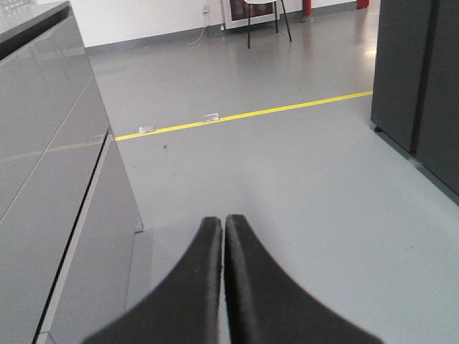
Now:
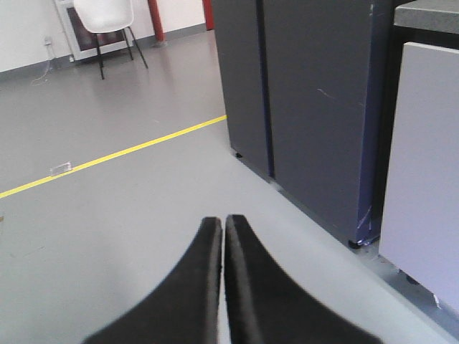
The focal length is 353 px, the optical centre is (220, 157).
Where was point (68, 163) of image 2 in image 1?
[216, 114]
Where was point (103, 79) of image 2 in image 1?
[248, 48]
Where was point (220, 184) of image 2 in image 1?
[354, 152]
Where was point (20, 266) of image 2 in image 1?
[179, 182]
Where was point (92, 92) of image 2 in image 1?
[239, 58]
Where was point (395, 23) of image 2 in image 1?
out of view
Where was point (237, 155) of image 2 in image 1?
[376, 129]
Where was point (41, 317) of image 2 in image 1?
[195, 220]
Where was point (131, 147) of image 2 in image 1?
[271, 109]
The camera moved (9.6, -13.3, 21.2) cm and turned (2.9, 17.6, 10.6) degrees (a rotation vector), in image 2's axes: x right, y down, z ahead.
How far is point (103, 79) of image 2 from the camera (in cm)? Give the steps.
In image 1: (248, 48)
Lens distortion: small
Without the rotation = (248, 48) rotated by (-2.9, -17.6, -10.6) degrees = (119, 71)
Disparity in x = 119 - 103 = 16 px
Pixels from centre = 119 - 220 = -101 px
Depth = (focal length · move right - pixels from centre · move ahead) / disparity = (353 · 9.6 - (-101) · 21.2) / 16 = (3388.8 - (-2141.2)) / 16 = 5530 / 16 = 345.6 cm
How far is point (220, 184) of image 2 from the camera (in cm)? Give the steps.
In image 1: (354, 152)
Lens distortion: small
Without the rotation = (354, 152) rotated by (-2.9, -17.6, -10.6) degrees = (239, 156)
Disparity in y = 156 - 184 = -28 px
Pixels from centre = 156 - 157 = -1 px
Depth = (focal length · move down - pixels from centre · move ahead) / disparity = (353 · (-13.3) - (-1) · 21.2) / (-28) = (-4694.9 - (-21.2)) / (-28) = -4673.7 / (-28) = 166.9 cm
